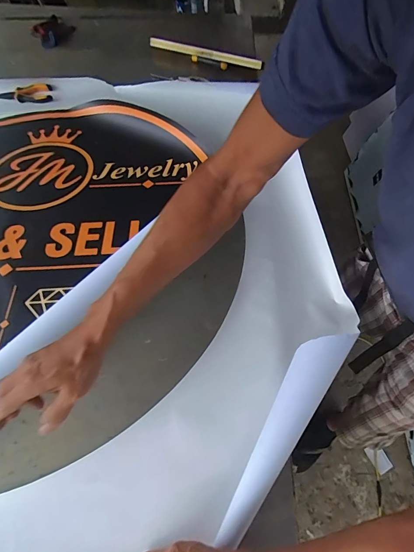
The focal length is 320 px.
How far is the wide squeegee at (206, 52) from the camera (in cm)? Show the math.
Edge pixels: (149, 44), (262, 68)
Actual size ≈ 38.0 cm
Size in pixels = √((262 - 149)² + (68 - 44)²) = 116 px
Depth = focal length · actual size / size in pixels = 320 · 38.0 / 116 = 104.8 cm
